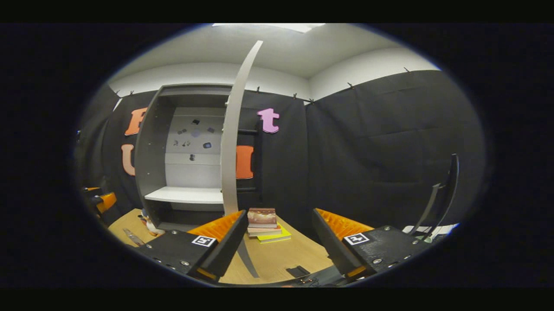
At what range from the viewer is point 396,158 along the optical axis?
0.483 m

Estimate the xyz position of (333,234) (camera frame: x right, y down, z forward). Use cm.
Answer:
(4.0, 6.3, 8.1)

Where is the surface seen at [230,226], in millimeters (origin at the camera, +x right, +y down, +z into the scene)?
(-42, 66, 102)

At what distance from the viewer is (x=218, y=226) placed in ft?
0.313

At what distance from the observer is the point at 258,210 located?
0.738 meters

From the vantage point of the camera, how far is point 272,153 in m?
0.899

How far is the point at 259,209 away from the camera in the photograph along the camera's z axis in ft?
2.466

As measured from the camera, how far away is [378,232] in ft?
0.197

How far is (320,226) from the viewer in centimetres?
10.8

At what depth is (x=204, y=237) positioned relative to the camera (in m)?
0.066

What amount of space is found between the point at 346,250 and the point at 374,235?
0.023 m

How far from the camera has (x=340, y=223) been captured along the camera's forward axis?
96 millimetres

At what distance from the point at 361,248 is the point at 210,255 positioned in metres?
0.085

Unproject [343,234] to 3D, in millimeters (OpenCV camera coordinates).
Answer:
(48, 63, 79)
